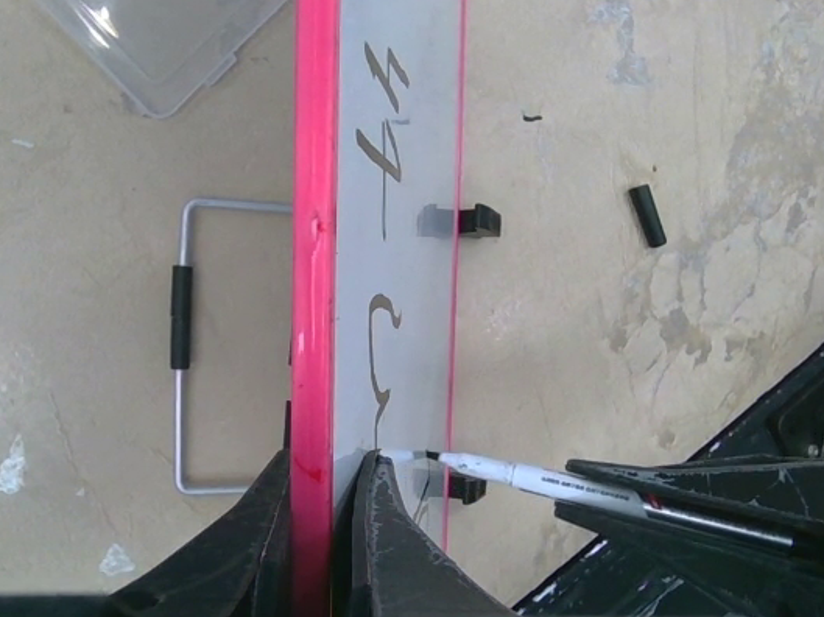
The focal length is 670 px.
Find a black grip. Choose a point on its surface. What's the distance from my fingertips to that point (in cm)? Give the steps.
Where the fingertips would meet: at (329, 466), depth ≈ 14.8 cm
Black grip: at (183, 273), depth ≈ 34.0 cm
Forward = object depth - fingertip depth = 34.0 - 14.8 = 19.2 cm
Right of the fingertips ≈ -8.5 cm
Down from the fingertips ≈ -6.6 cm
Total distance = √(forward² + right² + down²) = √(19.2² + (-8.5)² + (-6.6)²) = 22.0 cm
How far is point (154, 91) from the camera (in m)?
0.331
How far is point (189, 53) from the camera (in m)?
0.335
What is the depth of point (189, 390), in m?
0.350
